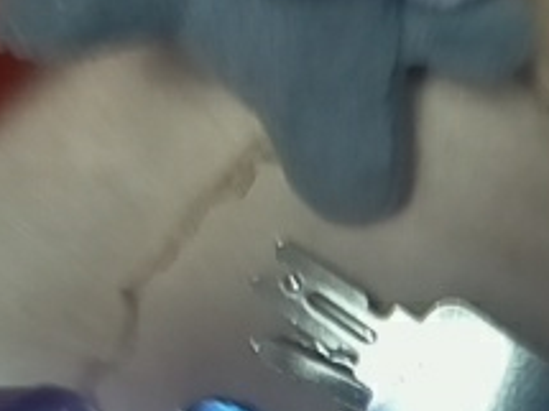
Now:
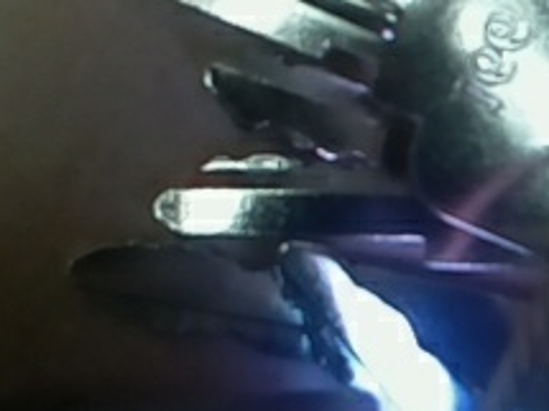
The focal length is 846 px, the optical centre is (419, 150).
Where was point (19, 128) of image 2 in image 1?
[178, 349]
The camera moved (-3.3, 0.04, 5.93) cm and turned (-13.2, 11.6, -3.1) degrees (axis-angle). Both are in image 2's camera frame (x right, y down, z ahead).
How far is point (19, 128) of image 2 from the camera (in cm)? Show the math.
Same point in image 1: (178, 349)
Lens distortion: too large to triangulate
Estimated depth: about 5.8 cm
